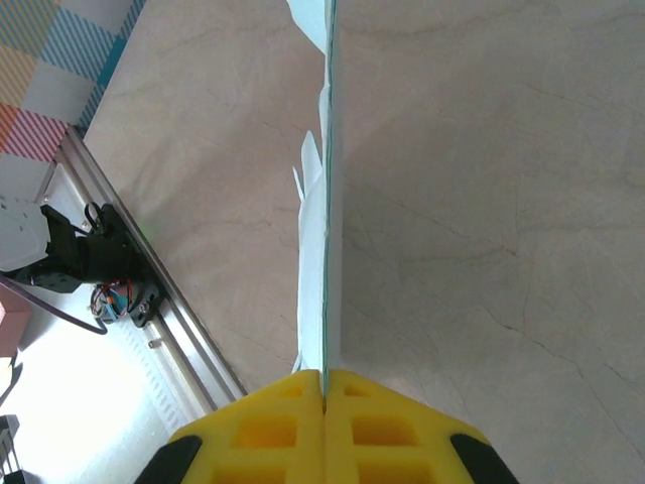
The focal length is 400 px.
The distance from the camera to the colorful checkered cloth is 0.62 metres.
